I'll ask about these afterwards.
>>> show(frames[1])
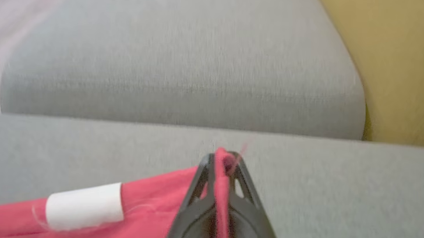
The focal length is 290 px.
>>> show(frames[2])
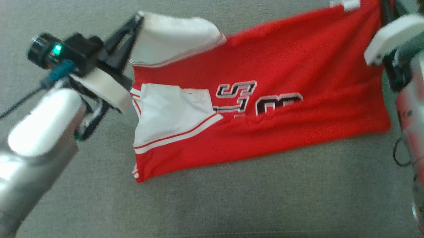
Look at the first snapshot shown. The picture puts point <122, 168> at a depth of 231 millimetres.
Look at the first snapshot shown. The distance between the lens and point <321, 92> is 397 millimetres.
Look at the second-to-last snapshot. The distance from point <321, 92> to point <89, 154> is 305 millimetres.
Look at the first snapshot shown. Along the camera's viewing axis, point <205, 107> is 389 millimetres out.
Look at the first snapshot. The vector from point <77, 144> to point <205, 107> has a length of 177 millimetres.
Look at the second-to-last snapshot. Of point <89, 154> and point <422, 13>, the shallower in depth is point <89, 154>.
